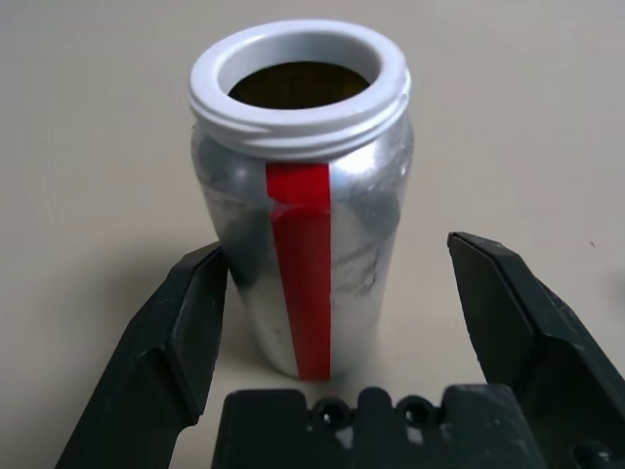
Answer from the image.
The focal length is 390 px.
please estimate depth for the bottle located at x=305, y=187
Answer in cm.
~7.9 centimetres

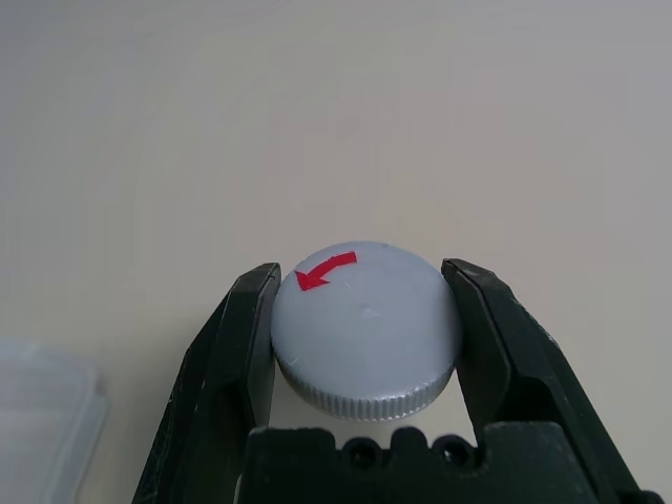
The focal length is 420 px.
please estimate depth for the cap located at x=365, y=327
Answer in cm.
~10.0 centimetres

